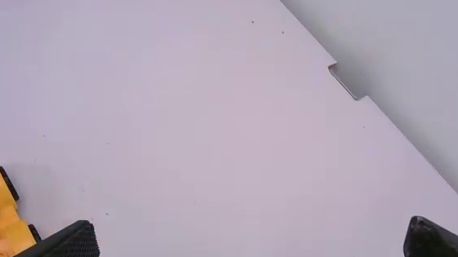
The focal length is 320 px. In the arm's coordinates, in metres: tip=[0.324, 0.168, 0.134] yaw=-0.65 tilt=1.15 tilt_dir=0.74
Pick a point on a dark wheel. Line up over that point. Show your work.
Dark wheel: at (0, 168)
Where the gripper would land: below the picture
Error right in the picture ≈ -0.122 m
Error up in the picture ≈ 0.076 m
Picture right, in the arm's axes = (cos(yaw), sin(yaw)) = (cos(-0.65), sin(-0.65)) = (0.796, -0.605)
Picture up, in the arm's axes = (-sin(yaw), cos(yaw)) = (0.605, 0.796)
Move = error right × picture right + error up × picture up = -0.122 × (0.796, -0.605) + 0.076 × (0.605, 0.796) = (-0.051, 0.134) m
Target = tip + move = (0.324, 0.168) + (-0.051, 0.134) = (0.273, 0.302) m
Length of the move = √((-0.051)² + 0.134²) = 0.143 m
Lined up to begin with (within 0.02 m)? 0.143 ≥ 0.02, so no
